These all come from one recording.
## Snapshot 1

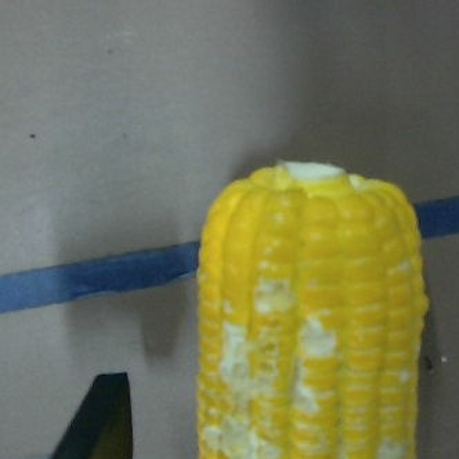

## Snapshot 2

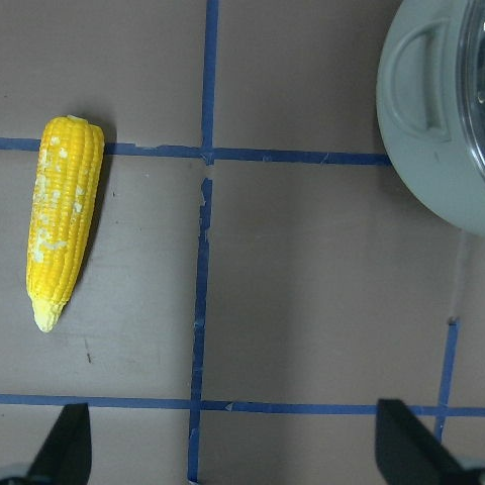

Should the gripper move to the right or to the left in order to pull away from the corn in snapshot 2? right
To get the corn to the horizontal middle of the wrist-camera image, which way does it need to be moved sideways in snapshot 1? left
